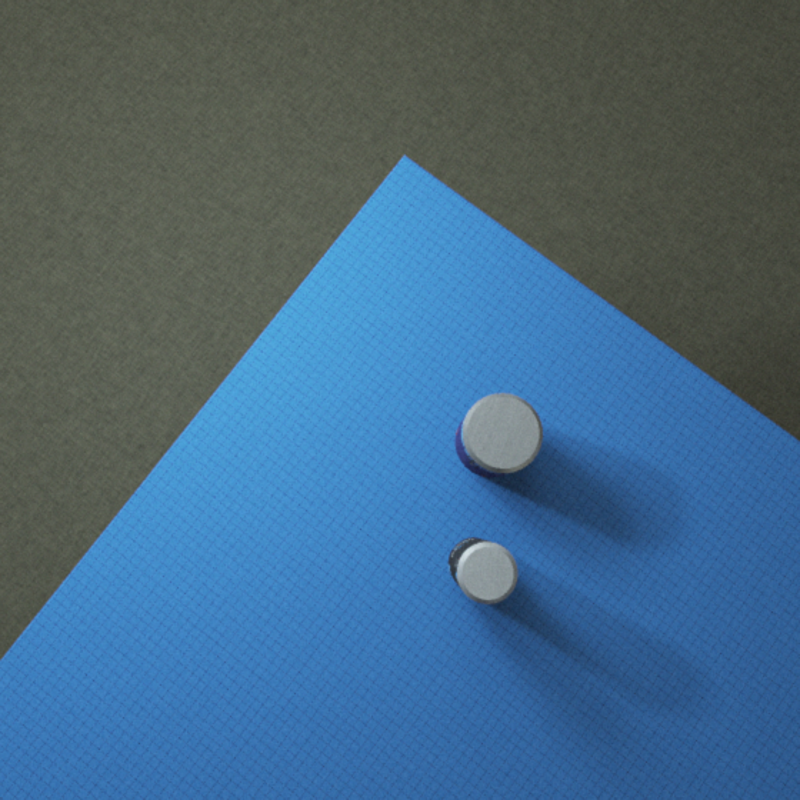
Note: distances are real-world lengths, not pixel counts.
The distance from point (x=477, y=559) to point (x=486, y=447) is 10.2 cm.
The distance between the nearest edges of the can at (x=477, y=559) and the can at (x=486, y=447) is 6.2 cm.
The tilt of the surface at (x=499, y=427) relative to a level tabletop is 0°.
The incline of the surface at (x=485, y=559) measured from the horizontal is 0°.
